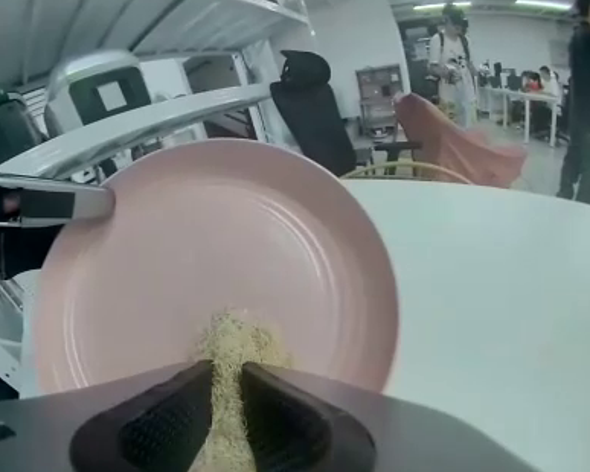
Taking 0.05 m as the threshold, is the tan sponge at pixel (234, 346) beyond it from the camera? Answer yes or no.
Yes
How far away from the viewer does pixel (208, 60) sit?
3.733 m
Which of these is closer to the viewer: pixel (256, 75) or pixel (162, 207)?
Pixel (162, 207)
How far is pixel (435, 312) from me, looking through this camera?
0.181 m
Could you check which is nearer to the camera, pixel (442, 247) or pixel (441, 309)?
Pixel (441, 309)
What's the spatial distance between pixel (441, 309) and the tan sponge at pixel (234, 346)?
0.172 m
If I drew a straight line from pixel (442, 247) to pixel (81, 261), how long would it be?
0.351 m
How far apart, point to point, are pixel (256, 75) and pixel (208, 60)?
3.415 m
